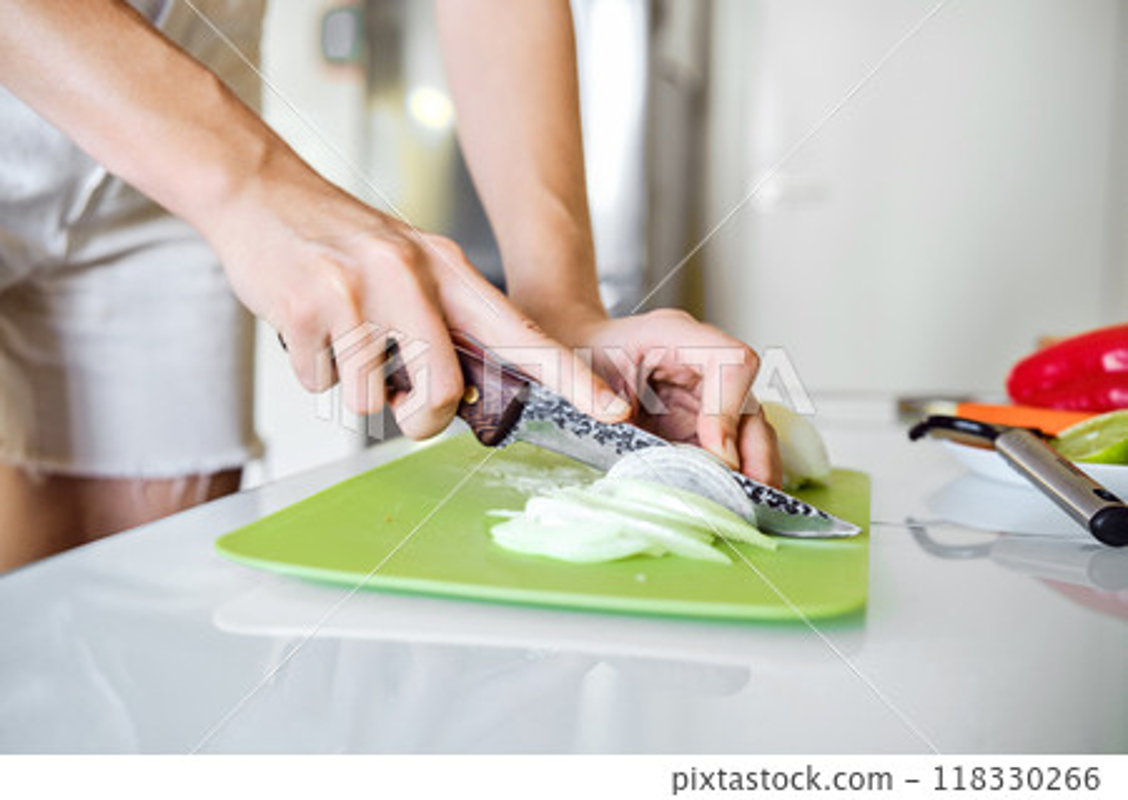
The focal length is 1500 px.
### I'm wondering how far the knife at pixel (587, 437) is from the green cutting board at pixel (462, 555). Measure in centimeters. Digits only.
14.2

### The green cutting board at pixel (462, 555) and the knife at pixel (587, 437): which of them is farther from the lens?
knife

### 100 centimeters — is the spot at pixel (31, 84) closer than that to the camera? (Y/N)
Y.

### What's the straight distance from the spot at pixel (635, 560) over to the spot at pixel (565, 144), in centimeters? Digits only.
42.5

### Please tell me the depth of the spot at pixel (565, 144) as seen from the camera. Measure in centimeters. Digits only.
105.1

